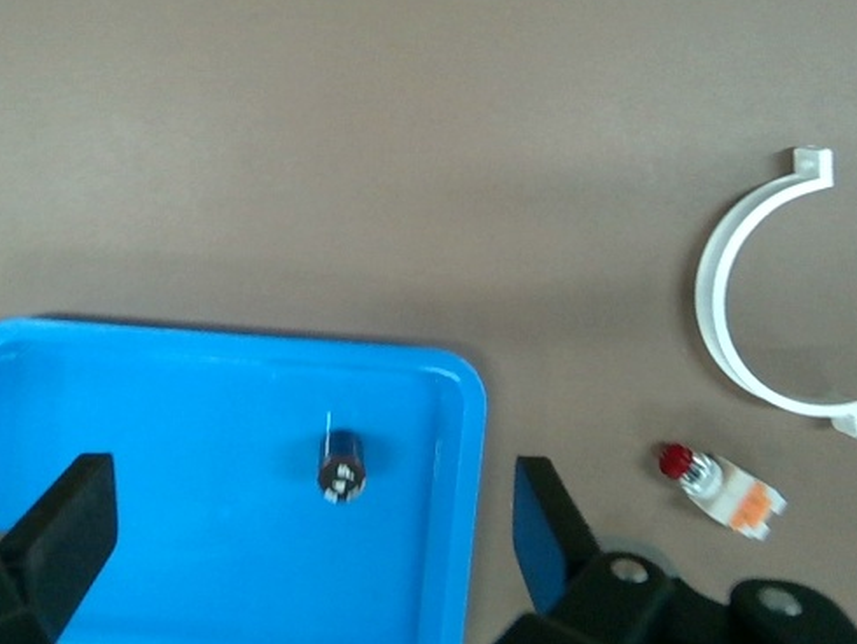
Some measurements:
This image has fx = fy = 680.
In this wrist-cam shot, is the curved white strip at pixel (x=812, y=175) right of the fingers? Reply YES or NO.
YES.
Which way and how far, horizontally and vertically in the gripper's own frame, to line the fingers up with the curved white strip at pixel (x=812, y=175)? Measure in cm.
Right by 30.7 centimeters, up by 7.8 centimeters.
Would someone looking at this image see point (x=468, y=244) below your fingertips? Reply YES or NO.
NO.
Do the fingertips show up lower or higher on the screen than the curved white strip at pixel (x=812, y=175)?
Lower.
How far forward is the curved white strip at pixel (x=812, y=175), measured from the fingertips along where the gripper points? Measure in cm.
28.3 centimeters.
